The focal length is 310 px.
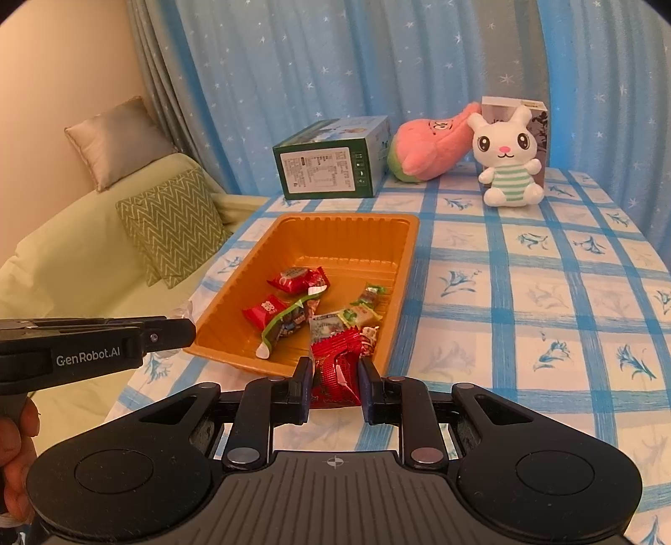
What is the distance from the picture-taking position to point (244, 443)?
0.061 m

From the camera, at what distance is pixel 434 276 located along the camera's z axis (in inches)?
16.08

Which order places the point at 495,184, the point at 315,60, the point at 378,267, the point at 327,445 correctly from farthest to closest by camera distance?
the point at 315,60 > the point at 495,184 > the point at 378,267 > the point at 327,445

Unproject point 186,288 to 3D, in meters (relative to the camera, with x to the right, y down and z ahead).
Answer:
(-0.559, -0.009, 1.100)

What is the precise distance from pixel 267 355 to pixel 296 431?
0.329ft

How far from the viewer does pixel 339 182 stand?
0.611m

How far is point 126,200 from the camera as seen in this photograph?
102.4 centimetres

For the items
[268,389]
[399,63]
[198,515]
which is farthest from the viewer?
[399,63]

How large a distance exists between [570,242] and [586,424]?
0.311 meters

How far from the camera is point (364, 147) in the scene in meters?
0.546

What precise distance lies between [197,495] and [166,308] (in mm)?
1147

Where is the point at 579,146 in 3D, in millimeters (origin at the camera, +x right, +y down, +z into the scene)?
(641, -377, 568)

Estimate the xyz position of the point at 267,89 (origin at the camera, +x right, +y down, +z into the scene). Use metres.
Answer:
(-0.245, -0.736, 0.966)

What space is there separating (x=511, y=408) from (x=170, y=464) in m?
0.084

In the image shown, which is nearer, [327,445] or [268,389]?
[268,389]

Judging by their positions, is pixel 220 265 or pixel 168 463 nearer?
pixel 168 463

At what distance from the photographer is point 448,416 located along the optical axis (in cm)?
8.6

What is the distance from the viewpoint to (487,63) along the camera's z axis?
53.1cm

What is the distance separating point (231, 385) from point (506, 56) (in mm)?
840

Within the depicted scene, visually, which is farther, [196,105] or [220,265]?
[196,105]

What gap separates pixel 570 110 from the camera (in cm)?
52.9

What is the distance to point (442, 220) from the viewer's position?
50.5 centimetres

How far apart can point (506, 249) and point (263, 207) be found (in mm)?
503
